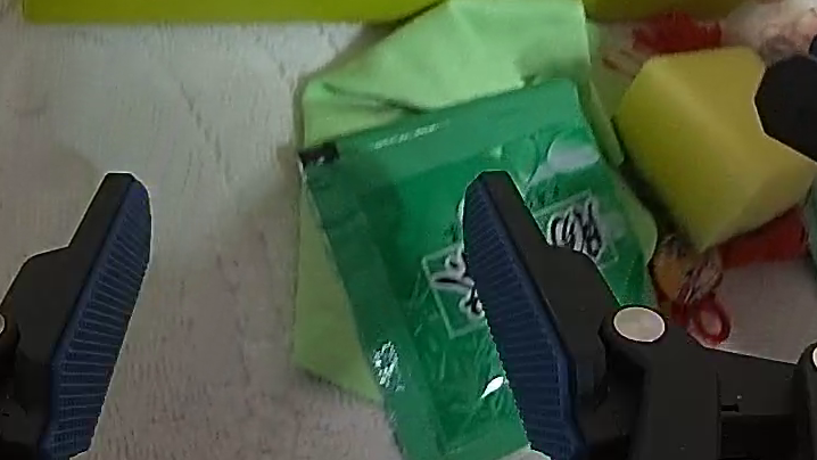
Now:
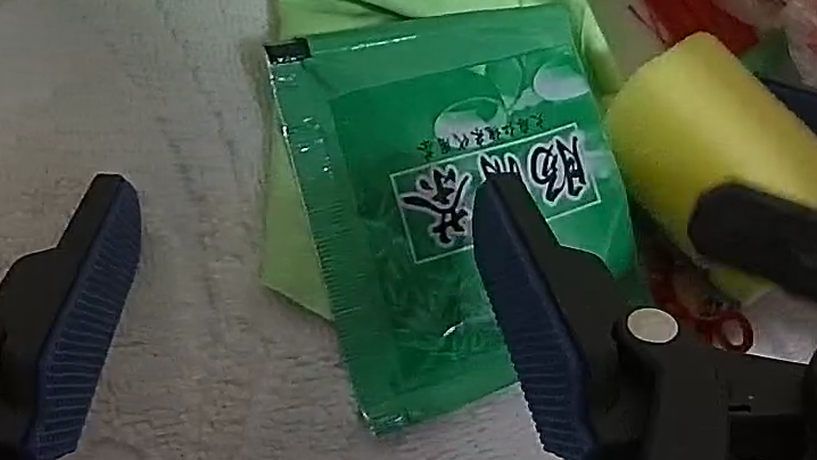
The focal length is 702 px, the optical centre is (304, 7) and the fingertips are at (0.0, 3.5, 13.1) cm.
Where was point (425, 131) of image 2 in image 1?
[451, 215]
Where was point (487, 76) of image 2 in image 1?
[504, 157]
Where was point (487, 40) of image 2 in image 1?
[502, 122]
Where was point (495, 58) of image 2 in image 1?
[510, 139]
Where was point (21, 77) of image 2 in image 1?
[62, 178]
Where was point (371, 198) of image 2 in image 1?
[405, 282]
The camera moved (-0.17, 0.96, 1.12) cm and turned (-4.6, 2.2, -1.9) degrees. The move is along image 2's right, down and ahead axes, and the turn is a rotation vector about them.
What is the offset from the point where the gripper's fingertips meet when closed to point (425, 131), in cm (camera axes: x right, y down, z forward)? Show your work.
In image 1: (451, 215)
Lens distortion: too large to triangulate
Depth ≈ 13.6 cm
Right of the camera = (x - centre x) * depth / focal length = (425 - 304) * 13.6 / 702 = 2.3 cm
Down from the camera = (y - centre y) * depth / focal length = (131 - 7) * 13.6 / 702 = 2.4 cm
From the fingertips = (right, down, depth) - fingertips = (2.3, 2.4, 13.6) - (0.0, 3.5, 13.1) = (2.3, -1.1, 0.5) cm
Would the fingertips close on that exact spot? maybe
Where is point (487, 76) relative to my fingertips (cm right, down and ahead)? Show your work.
In image 1: (504, 157)
Lens distortion: too large to triangulate
Depth ≈ 14.4 cm
Right of the camera ≈ 3.9 cm
Down from the camera ≈ 1.5 cm
From the fingertips = (right, down, depth) - fingertips = (3.9, 1.5, 14.4) - (0.0, 3.5, 13.1) = (3.9, -2.0, 1.3) cm
Would the fingertips close on that exact spot? no
